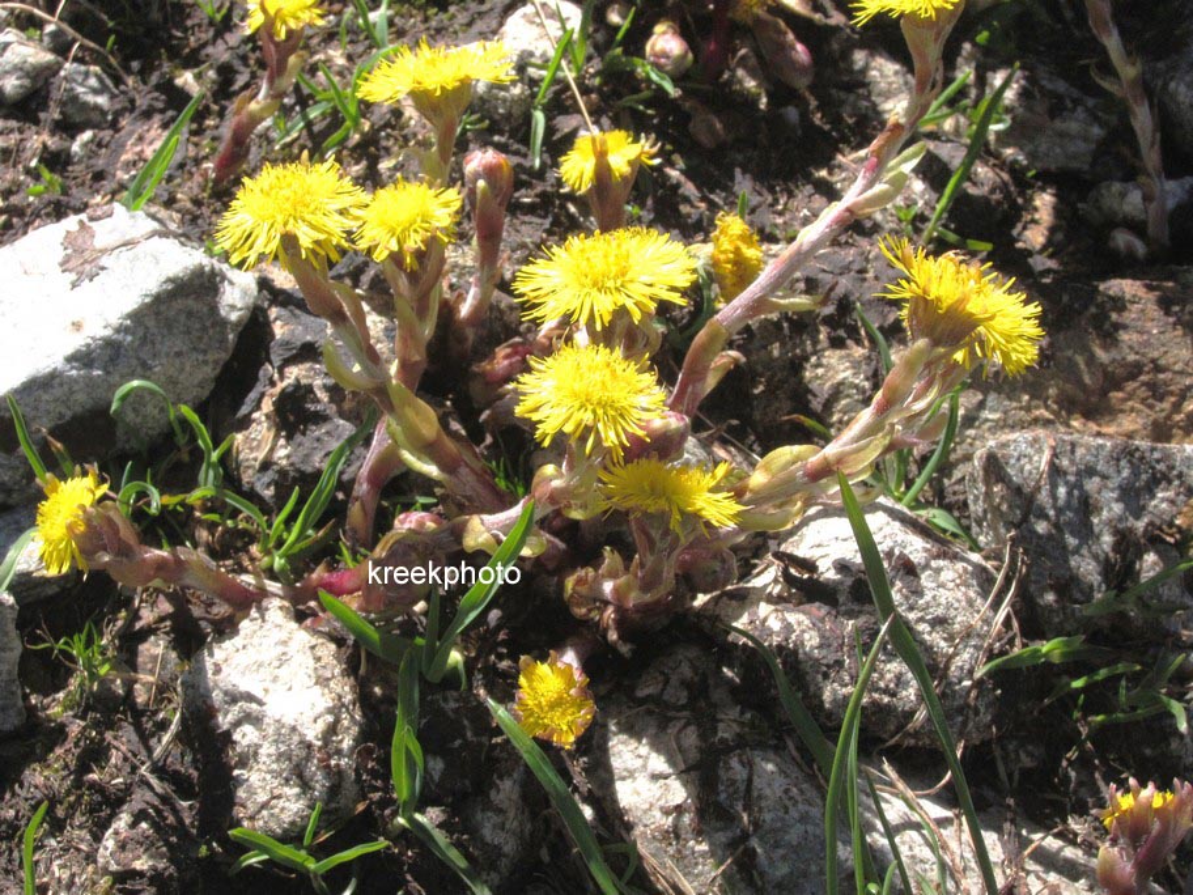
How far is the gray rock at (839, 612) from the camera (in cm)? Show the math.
Edge pixels: (696, 609), (998, 609)
Real size: about 5.4 cm
Apparent size = 998 - 696 = 302 px
Focal length: about 1240 px
Distance from the camera = focal length * real size / apparent size = 1240 * 5.4 / 302 = 22.2 cm
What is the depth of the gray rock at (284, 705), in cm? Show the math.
Edge pixels: (275, 600), (277, 838)
Real size: about 3.9 cm
Apparent size = sqrt((277 - 275)^2 + (838 - 600)^2) = 238 px
Distance from the camera = focal length * real size / apparent size = 1240 * 3.9 / 238 = 20.3 cm
